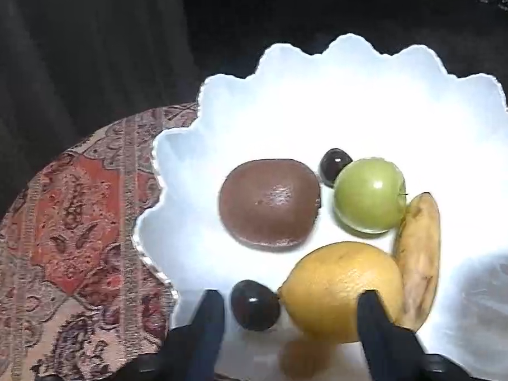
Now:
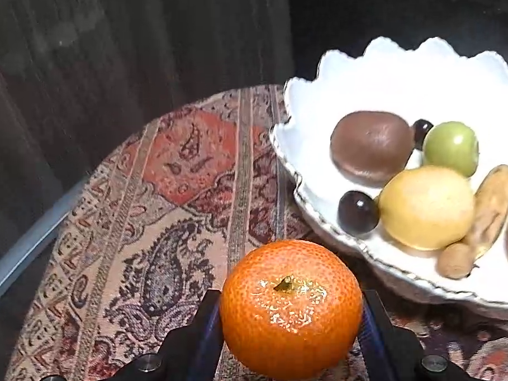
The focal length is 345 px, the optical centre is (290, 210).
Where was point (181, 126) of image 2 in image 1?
[64, 181]
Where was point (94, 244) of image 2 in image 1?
[1, 347]
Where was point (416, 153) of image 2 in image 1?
[328, 193]
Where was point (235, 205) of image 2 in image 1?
[125, 291]
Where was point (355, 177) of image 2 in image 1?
[252, 247]
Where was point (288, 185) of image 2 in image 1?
hidden
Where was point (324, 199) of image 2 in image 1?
hidden
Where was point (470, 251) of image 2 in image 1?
hidden
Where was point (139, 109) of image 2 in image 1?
[27, 154]
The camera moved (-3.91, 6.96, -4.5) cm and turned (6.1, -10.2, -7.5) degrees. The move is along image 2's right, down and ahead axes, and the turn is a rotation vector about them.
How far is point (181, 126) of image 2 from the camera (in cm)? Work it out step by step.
Match in image 1: (64, 181)
Lens distortion: too large to triangulate
Estimated depth ~ 34.8 cm
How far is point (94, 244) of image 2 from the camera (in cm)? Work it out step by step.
Match in image 1: (1, 347)
Lens distortion: too large to triangulate
Estimated depth ~ 25.0 cm
